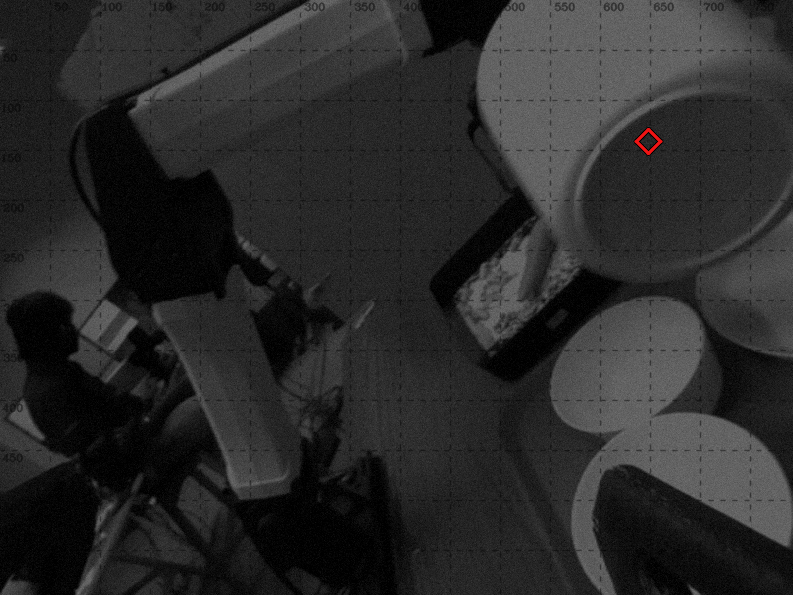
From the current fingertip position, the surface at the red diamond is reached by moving 2.5 in right, 2.1 in up and 1.7 in forward.
